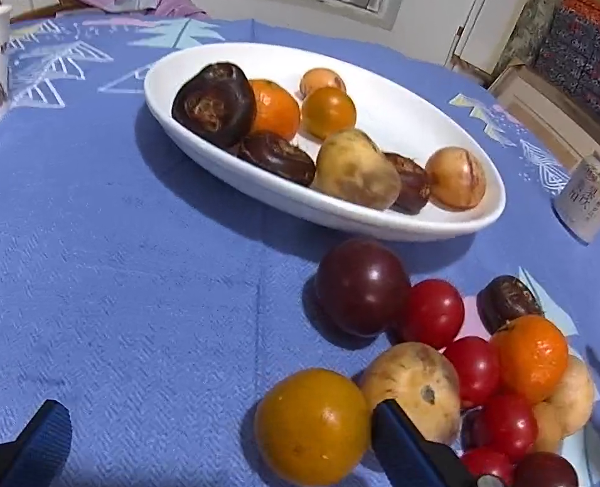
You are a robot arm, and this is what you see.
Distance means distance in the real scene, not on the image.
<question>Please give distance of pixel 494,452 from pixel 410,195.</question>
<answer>142 millimetres</answer>
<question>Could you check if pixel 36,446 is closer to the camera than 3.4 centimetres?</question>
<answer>No</answer>
